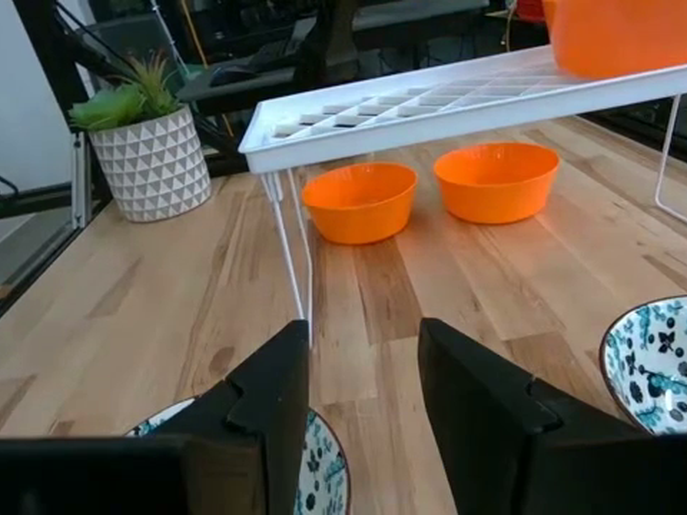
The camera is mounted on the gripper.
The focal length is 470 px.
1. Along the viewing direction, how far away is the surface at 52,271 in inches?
Around 20.7in
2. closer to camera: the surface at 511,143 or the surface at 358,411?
The surface at 358,411
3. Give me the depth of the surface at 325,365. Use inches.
Around 12.7in
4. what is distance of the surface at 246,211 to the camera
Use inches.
Around 23.2in
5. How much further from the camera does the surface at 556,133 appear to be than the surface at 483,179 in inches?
Around 5.4in
